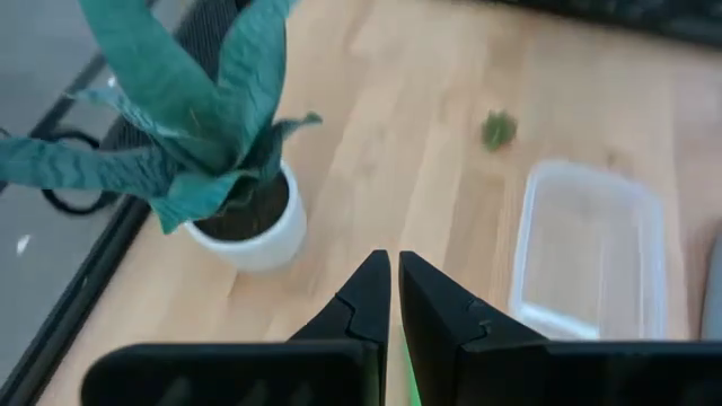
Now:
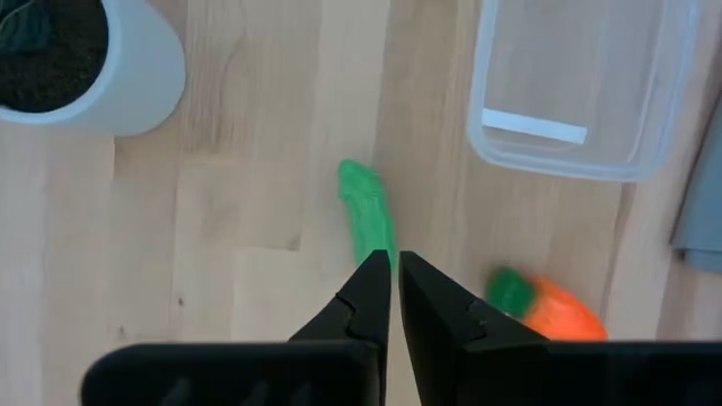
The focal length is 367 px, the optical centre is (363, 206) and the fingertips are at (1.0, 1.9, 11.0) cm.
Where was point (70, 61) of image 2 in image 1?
[253, 217]
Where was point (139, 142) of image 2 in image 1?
[253, 278]
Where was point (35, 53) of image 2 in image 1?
[235, 208]
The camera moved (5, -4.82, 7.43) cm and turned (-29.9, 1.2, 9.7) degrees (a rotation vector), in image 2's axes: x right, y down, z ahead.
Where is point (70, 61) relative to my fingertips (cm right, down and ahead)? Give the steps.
In image 1: (253, 217)
Lens distortion: small
Corrected for the turn = (253, 217) rotated by (29.9, -1.2, -9.7) degrees = (217, 33)
Parallax in x = 217 - 70 = 147 px
Pixels from centre = 217 - 363 = -146 px
Depth = (focal length * move right - pixels from centre * move ahead) / parallax = (367 * 5 - (-146) * 7.43) / 147 = (1835 - (-1084.78)) / 147 = 2919.78 / 147 = 19.9 cm
Right of the camera: about -16.2 cm
Down from the camera: about -8.0 cm
From the fingertips = (right, down, depth) - fingertips = (-16.2, -8.0, 19.9) - (1.0, 1.9, 11.0) = (-17.2, -9.9, 8.9) cm
If I closed now, would that point be between the fingertips? no
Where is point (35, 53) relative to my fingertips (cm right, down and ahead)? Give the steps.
In image 1: (235, 208)
Lens distortion: small
Corrected for the turn = (235, 208) rotated by (29.9, -1.2, -9.7) degrees = (193, 26)
Parallax in x = 193 - 35 = 158 px
Pixels from centre = 193 - 363 = -170 px
Depth = (focal length * move right - pixels from centre * move ahead) / parallax = (367 * 5 - (-170) * 7.43) / 158 = (1835 - (-1263.1)) / 158 = 3098.1 / 158 = 19.6 cm
Right of the camera: about -17.8 cm
Down from the camera: about -8.3 cm
From the fingertips = (right, down, depth) - fingertips = (-17.8, -8.3, 19.6) - (1.0, 1.9, 11.0) = (-18.8, -10.2, 8.6) cm
If I closed now, would that point be between the fingertips? no
